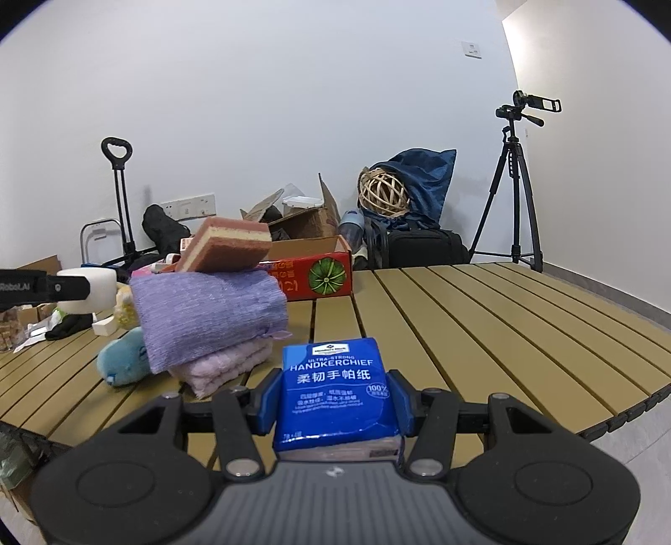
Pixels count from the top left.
From the look of it, the spot at pixel (114, 404) is 22.9 cm from the camera.
From the look of it, the spot at pixel (461, 56) is 99.5 cm from the camera.
From the look of it, the spot at pixel (122, 268) is 82.0 cm from the camera.
From the look of it, the spot at pixel (167, 123) is 103.2 cm from the camera.
From the look of it, the spot at pixel (490, 143) is 112.8 cm from the camera.
From the look of it, the spot at pixel (233, 195) is 115.9 cm from the camera.
Going straight from the spot at pixel (167, 123) to the spot at pixel (461, 56) covers 133.8 cm.
